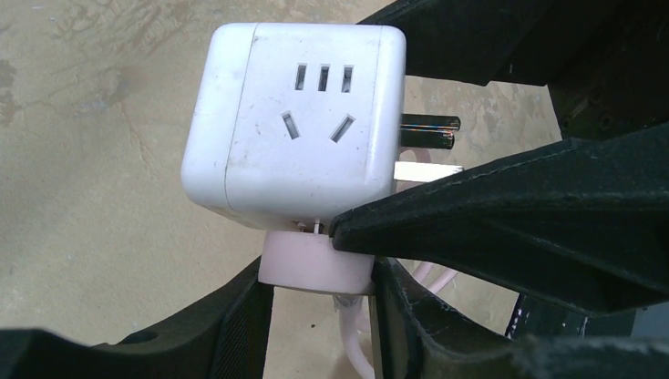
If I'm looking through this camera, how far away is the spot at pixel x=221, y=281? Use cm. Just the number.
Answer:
26.6
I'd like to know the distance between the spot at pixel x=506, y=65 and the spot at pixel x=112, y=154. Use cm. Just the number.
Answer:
25.1
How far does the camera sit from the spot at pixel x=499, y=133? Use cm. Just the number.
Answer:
37.6
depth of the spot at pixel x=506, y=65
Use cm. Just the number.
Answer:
12.9
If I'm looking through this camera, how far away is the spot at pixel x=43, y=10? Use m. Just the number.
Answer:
0.283
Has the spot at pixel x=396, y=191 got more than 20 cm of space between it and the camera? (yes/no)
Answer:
No.
